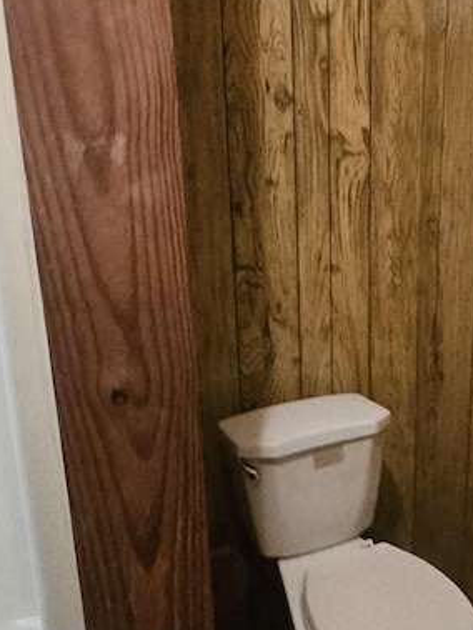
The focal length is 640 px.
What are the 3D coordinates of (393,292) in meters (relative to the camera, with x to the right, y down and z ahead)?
(0.44, -0.06, 1.71)

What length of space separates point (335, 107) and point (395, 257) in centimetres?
42

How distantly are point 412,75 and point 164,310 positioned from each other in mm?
1228

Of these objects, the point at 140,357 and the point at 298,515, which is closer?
the point at 140,357

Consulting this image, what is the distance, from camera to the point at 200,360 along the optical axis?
5.18 ft

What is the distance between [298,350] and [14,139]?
1.12m

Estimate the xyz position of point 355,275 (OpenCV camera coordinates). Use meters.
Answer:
(0.32, -0.10, 1.66)

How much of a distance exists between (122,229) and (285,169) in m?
0.97

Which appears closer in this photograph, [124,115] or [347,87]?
[124,115]

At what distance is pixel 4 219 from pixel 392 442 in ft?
4.57

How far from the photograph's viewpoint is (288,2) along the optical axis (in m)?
1.47

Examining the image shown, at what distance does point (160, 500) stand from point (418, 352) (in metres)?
1.22

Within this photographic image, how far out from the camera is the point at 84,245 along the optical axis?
0.64m

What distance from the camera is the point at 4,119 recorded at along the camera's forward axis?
613 mm

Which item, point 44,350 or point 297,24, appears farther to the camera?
point 297,24

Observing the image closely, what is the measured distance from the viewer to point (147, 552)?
0.70 meters

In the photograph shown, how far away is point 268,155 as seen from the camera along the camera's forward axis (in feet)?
5.01

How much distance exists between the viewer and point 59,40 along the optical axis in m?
0.60

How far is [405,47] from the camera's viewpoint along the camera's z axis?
62.1 inches

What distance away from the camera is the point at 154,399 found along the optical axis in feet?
2.22

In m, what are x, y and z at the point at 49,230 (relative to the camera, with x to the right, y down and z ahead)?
(-0.17, -0.08, 0.63)
